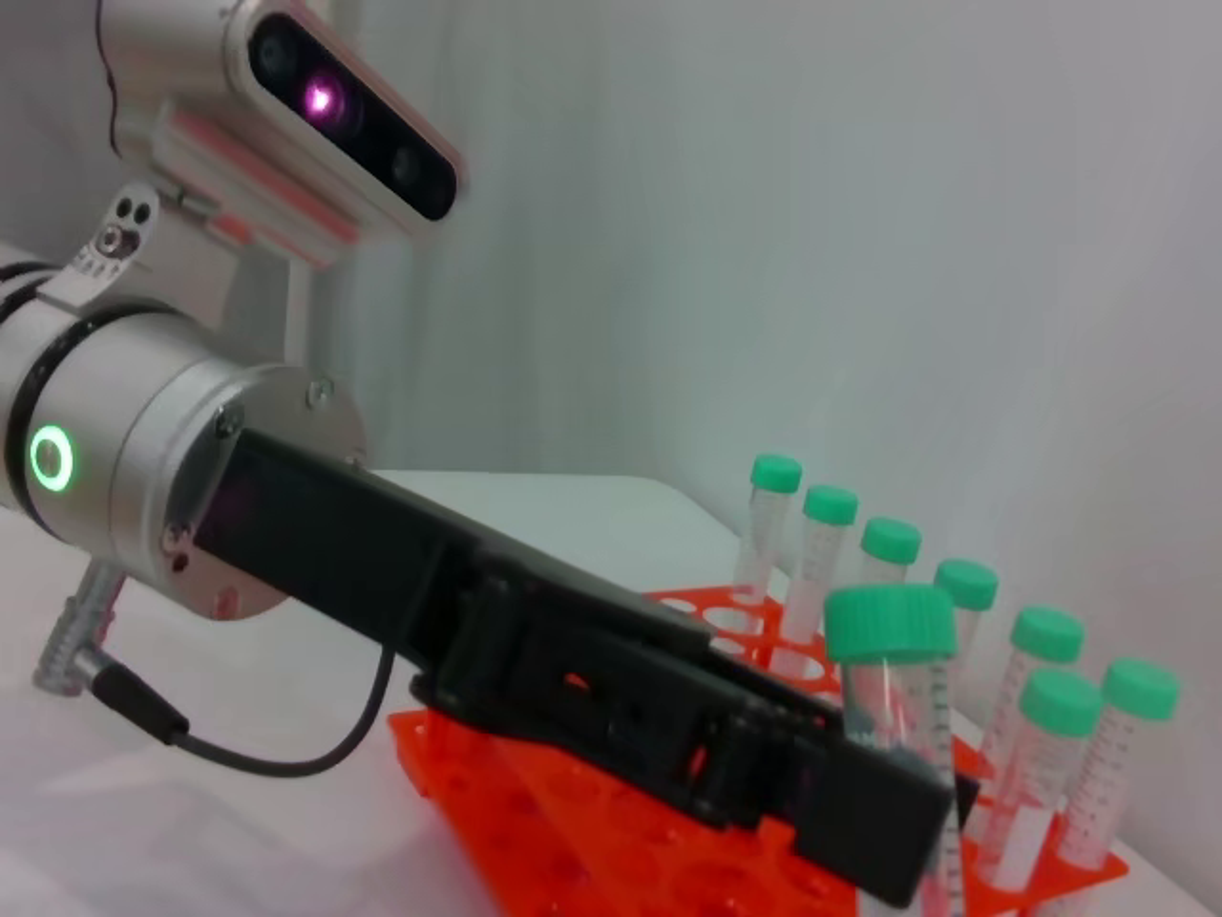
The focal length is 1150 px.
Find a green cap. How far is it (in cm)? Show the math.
Location: (1058, 702)
Edge pixels: (1048, 731), (1076, 674)
Span in the image = sqrt((1076 - 1048)^2 + (731 - 674)^2) = 64 px
True span: about 1.9 cm
Distance from the camera = focal length * true span / span in the image = 1150 * 1.9 / 64 = 34.1 cm
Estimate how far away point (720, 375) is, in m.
0.742
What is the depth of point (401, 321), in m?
1.184
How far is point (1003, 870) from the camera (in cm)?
34.6
